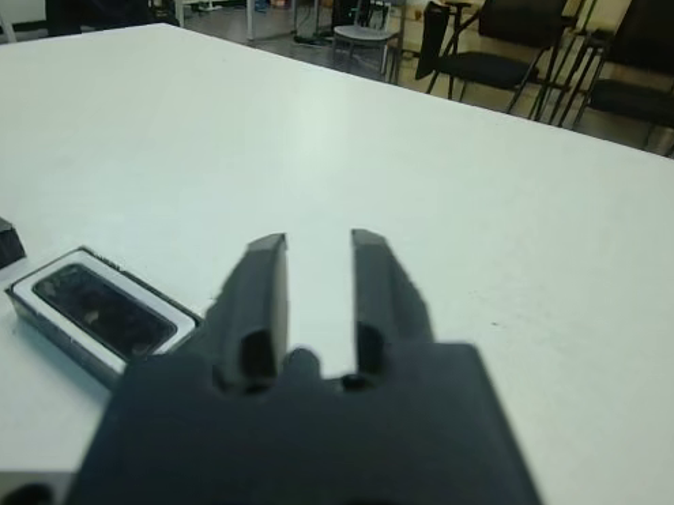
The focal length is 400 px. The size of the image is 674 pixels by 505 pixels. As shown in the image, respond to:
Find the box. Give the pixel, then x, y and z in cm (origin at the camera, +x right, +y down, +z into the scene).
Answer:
(102, 311), at (-12.6, 3.1, 21.0)

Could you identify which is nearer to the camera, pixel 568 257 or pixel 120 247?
pixel 120 247

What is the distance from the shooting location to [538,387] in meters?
0.23

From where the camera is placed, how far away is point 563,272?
31.8cm

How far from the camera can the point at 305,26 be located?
168.28 inches

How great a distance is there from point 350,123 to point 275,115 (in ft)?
0.32

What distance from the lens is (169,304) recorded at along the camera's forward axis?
218 millimetres

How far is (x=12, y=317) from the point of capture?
22.4 cm

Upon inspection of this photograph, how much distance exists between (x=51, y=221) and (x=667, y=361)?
43.6 centimetres

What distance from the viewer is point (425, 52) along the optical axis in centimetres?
255.3

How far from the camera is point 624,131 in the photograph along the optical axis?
2.55m

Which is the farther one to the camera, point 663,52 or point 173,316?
point 663,52

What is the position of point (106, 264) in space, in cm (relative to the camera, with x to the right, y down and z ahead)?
(-14.0, 0.7, 23.7)

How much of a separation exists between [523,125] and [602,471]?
492 mm

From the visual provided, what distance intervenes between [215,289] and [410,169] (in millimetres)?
259

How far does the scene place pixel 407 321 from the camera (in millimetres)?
77

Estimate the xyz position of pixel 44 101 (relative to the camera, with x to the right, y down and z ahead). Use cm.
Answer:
(-36.4, -18.8, 48.2)

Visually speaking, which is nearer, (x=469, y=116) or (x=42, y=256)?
(x=42, y=256)

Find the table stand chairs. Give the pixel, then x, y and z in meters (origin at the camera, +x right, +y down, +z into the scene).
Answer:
[504, 30], at (1.046, -1.391, 2.603)
